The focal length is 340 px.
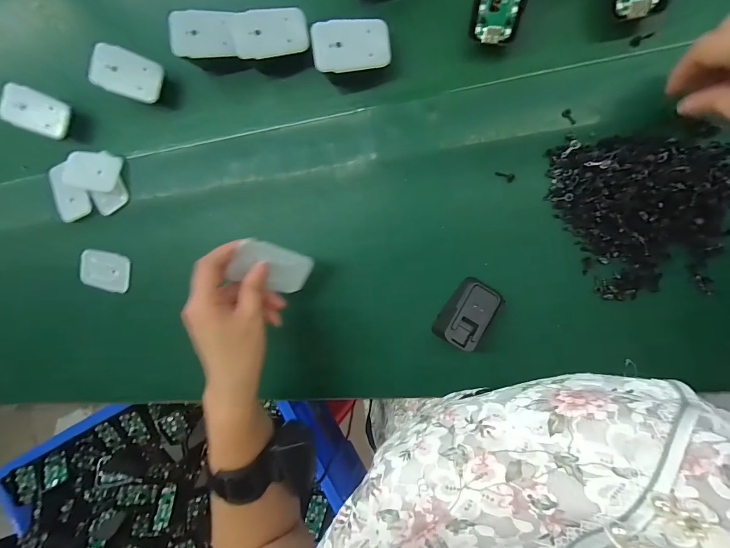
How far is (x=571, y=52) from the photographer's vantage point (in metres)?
0.30

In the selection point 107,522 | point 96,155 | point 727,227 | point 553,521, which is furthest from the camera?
point 107,522

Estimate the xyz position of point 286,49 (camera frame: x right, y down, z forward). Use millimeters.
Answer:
(-76, -217, 326)

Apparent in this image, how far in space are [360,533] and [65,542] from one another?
2.230 ft

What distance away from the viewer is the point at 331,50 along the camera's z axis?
0.30 metres

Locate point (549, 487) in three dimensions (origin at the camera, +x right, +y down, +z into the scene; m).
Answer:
(0.098, 0.114, 0.180)

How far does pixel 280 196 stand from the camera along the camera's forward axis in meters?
0.36

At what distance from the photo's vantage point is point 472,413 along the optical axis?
0.23 meters

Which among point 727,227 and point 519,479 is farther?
point 727,227

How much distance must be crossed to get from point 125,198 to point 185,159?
0.09m

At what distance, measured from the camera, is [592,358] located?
1.055 ft

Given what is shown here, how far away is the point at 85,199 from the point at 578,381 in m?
0.52

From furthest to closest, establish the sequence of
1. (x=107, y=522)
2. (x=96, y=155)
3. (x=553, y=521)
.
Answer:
1. (x=107, y=522)
2. (x=96, y=155)
3. (x=553, y=521)

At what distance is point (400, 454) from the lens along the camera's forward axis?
220 mm

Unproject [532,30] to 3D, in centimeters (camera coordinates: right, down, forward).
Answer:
(15.4, -22.5, 31.1)

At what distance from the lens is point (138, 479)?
1.812 feet

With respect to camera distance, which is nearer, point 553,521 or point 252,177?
point 553,521

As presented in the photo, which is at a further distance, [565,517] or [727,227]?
[727,227]

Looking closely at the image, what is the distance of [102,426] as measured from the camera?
56.1cm

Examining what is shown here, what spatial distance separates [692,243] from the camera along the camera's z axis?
287 millimetres

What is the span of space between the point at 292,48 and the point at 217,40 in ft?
0.24

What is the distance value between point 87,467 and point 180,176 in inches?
20.33

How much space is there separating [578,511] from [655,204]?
24.5cm
